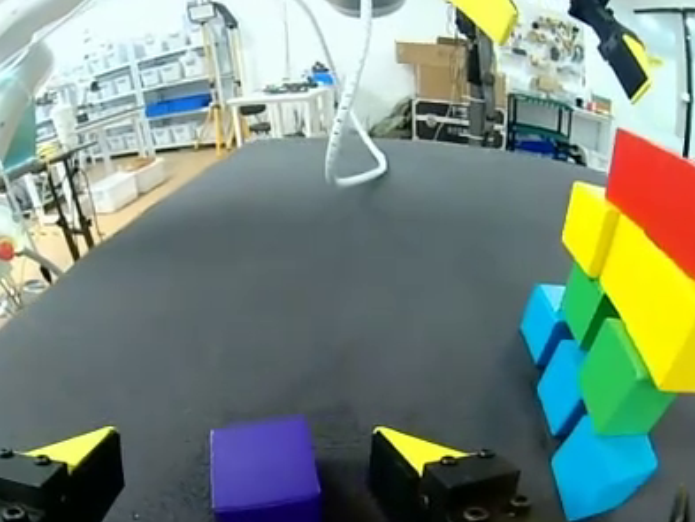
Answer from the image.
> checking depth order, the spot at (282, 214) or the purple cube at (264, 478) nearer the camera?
the purple cube at (264, 478)
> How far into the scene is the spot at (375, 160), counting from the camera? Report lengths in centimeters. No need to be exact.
49 centimeters
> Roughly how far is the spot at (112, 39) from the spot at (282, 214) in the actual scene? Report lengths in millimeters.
5188 millimeters
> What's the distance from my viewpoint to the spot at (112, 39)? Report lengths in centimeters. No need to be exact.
355 centimeters
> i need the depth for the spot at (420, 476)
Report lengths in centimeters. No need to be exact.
7 centimeters
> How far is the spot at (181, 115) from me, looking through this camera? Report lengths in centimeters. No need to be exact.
404 centimeters
